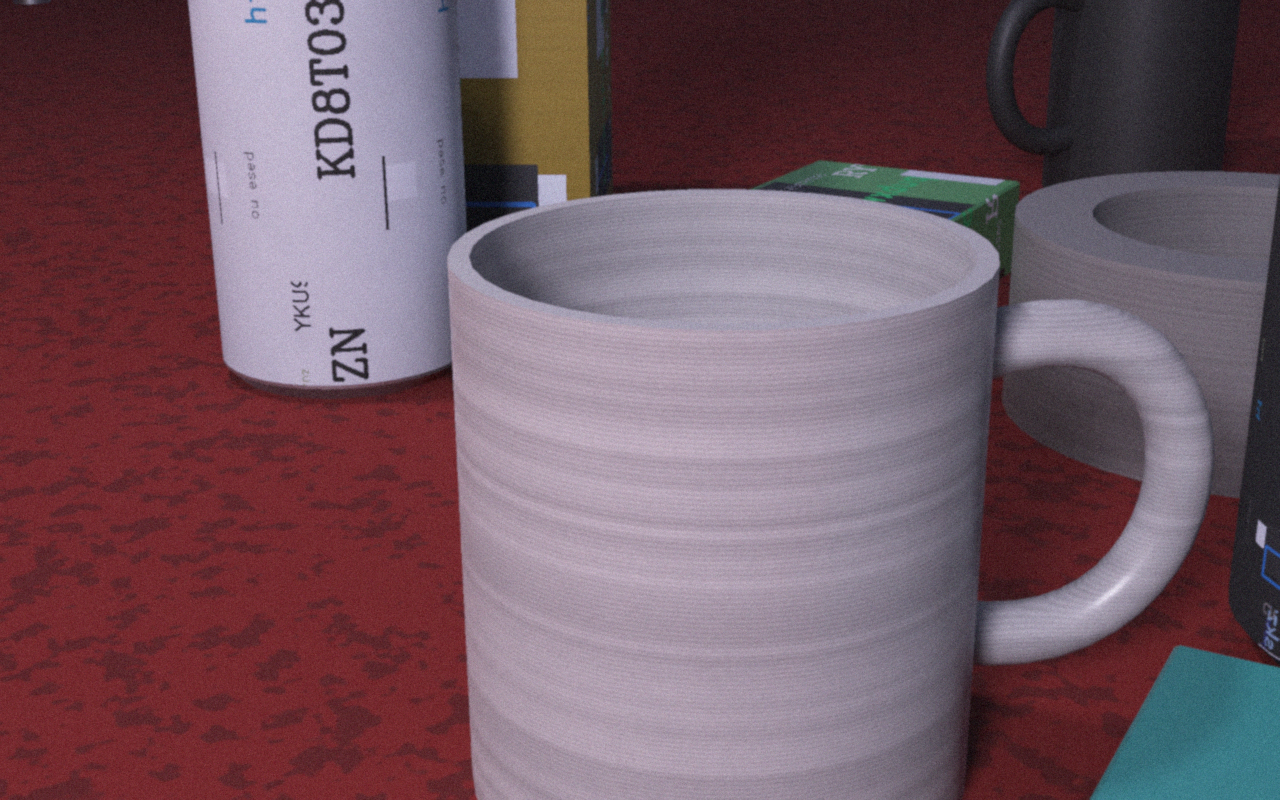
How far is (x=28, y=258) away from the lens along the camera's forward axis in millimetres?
555

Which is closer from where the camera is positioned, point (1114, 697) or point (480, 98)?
point (1114, 697)

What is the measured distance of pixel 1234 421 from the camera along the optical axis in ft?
1.152

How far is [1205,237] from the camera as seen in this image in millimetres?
430

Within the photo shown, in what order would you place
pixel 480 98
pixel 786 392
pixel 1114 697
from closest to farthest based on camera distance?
pixel 786 392
pixel 1114 697
pixel 480 98

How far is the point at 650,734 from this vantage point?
21.7 cm

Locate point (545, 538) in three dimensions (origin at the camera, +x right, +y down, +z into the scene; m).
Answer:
(-0.012, 0.018, 0.215)

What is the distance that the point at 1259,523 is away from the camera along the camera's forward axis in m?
0.279

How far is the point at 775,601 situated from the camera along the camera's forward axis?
0.209 metres

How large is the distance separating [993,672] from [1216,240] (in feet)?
0.629

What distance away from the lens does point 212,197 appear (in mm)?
415

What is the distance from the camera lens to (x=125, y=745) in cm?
26.6

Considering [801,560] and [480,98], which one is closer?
[801,560]

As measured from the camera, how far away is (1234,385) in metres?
0.349

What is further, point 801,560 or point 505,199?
point 505,199

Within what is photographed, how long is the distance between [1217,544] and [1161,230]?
0.120 metres

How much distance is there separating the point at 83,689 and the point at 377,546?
0.071 m

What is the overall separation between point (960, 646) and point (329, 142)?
223 mm

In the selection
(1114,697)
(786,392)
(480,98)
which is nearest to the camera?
(786,392)

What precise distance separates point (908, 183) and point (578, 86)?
4.60 inches

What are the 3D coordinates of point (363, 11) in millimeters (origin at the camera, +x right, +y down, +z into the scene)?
(-65, -91, 387)

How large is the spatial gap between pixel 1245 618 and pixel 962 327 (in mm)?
109

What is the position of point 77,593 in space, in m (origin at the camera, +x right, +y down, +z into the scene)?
(-0.108, 0.037, 0.317)
